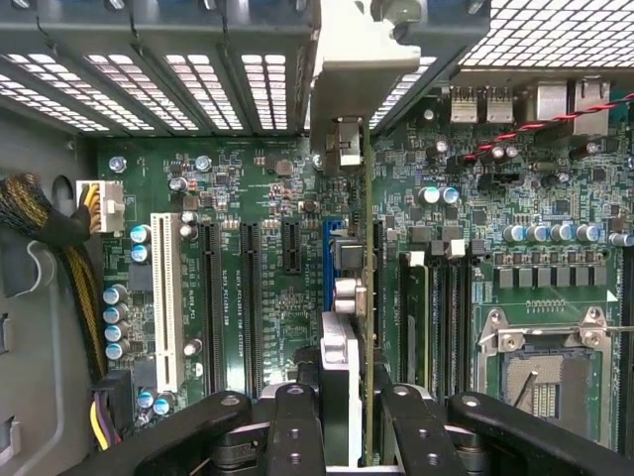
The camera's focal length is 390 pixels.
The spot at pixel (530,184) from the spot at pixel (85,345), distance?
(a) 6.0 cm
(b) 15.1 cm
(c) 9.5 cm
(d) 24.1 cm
(d)
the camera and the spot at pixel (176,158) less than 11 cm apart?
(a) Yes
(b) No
(b)
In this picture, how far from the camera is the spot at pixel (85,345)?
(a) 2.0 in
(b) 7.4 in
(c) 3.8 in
(b)
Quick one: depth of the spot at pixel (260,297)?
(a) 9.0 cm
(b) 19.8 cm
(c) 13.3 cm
(b)
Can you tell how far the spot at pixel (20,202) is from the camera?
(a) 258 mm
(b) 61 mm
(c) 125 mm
(c)
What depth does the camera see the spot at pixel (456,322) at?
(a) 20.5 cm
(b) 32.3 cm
(a)
